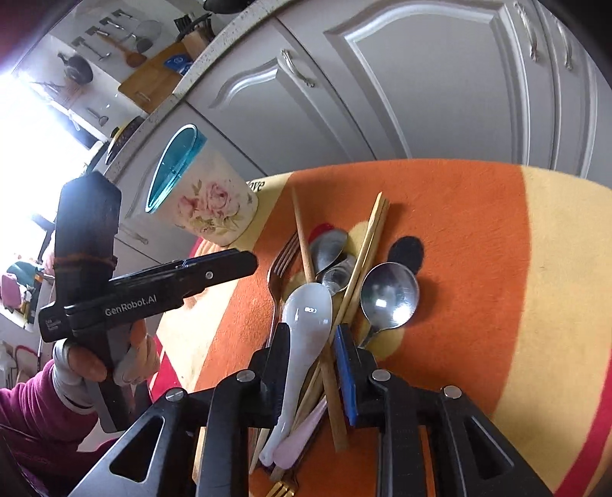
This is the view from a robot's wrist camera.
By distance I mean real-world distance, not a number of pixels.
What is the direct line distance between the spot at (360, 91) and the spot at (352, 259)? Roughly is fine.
400 mm

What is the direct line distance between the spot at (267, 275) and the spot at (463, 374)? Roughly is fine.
178 mm

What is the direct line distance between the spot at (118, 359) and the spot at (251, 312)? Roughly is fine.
132 mm

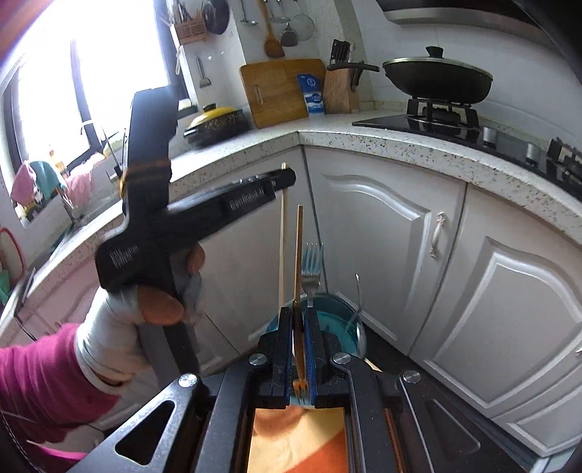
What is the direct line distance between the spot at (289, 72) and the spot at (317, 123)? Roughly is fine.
359 mm

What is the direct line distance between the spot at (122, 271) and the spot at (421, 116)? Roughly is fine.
738 mm

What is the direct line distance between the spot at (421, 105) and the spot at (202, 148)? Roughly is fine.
776 mm

